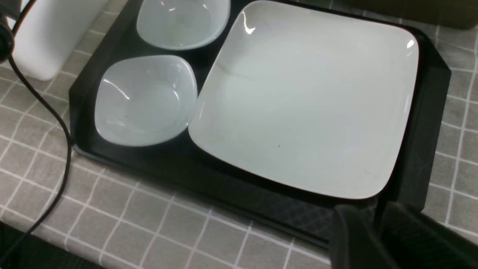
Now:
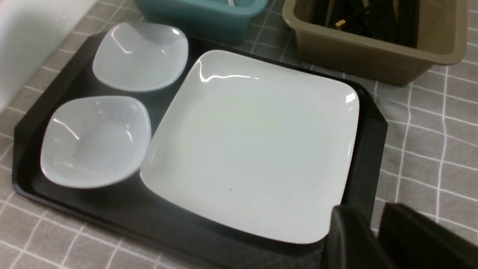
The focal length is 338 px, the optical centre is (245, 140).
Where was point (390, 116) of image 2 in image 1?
[454, 63]
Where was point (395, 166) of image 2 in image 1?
[458, 117]
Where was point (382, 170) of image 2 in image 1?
[443, 123]
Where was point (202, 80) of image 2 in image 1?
[247, 31]
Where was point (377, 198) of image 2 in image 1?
[437, 152]
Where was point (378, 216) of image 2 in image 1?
[438, 171]
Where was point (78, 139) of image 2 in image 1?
[128, 99]
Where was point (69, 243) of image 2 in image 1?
[127, 198]
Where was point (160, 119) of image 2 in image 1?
[205, 77]
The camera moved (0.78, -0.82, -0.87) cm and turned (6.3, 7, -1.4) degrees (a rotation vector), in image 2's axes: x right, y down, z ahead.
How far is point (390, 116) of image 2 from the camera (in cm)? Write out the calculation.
In image 1: (454, 63)
Lens distortion: small
With the camera's turn undone = (454, 63) rotated by (-6.3, -7, 1.4) degrees = (399, 109)
Shift in x = 399 - 390 = 9 px, too small to triangulate
Estimated depth ≈ 46.5 cm
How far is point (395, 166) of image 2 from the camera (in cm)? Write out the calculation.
In image 1: (458, 117)
Lens distortion: small
With the camera's turn undone = (458, 117) rotated by (-6.3, -7, 1.4) degrees = (404, 159)
Shift in x = 404 - 395 = 9 px, too small to triangulate
Estimated depth ≈ 43.0 cm
